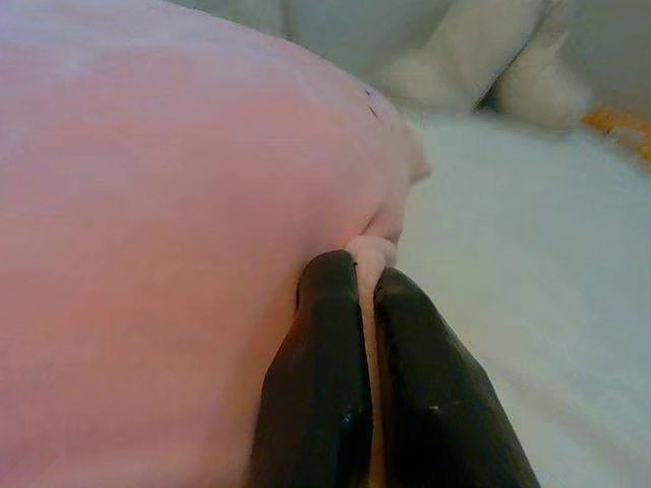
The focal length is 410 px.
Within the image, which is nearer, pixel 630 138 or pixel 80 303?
pixel 80 303

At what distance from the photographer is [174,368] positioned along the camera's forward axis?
7.2 centimetres

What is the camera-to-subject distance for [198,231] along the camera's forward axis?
0.283 ft

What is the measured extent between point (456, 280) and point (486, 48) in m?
0.69

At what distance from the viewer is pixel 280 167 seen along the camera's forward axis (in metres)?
0.10

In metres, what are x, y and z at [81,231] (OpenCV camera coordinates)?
(-0.047, -0.001, 0.078)

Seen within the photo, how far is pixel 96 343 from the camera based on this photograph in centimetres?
7.0

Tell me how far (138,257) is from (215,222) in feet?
0.06

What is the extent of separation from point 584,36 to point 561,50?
0.10 m

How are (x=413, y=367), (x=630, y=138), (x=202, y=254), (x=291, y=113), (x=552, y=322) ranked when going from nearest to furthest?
(x=413, y=367)
(x=202, y=254)
(x=291, y=113)
(x=552, y=322)
(x=630, y=138)

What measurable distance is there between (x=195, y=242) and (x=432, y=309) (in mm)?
49

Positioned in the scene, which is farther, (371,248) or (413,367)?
(371,248)

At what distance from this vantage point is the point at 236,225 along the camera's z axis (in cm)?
9.1

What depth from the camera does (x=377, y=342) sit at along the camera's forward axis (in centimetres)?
7.3

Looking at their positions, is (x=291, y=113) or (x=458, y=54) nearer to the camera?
(x=291, y=113)

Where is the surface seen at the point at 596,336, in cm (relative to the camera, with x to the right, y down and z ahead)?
(22.2, 8.0, 33.9)

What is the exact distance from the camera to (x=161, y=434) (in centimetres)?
6.8

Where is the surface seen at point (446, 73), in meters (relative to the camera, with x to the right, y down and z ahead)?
(0.247, -0.344, 0.855)

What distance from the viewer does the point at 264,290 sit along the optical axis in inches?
3.44

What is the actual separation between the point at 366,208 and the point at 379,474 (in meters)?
0.07

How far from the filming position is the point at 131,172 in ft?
0.29

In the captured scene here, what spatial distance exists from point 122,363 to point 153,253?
2.1cm

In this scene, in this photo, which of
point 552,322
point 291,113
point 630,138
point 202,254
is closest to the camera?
point 202,254
